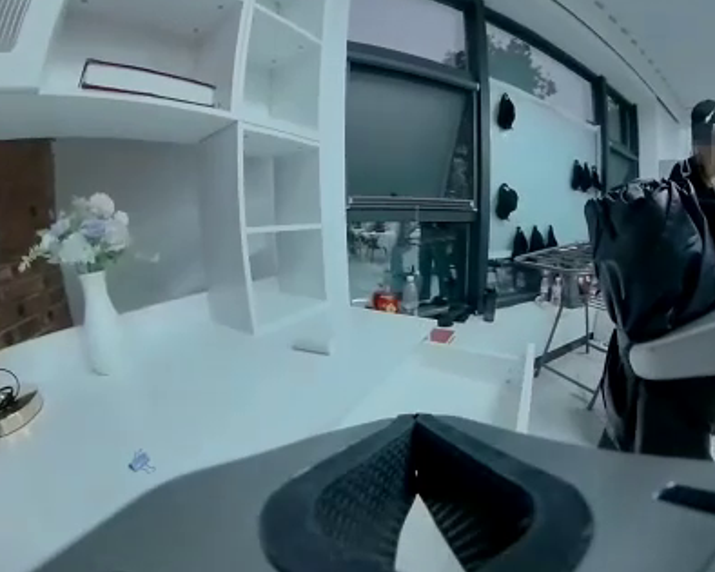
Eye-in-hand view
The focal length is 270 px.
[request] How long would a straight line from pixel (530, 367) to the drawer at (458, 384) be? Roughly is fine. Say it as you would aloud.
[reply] Eighteen centimetres.
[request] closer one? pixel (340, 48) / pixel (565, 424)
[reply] Pixel (340, 48).
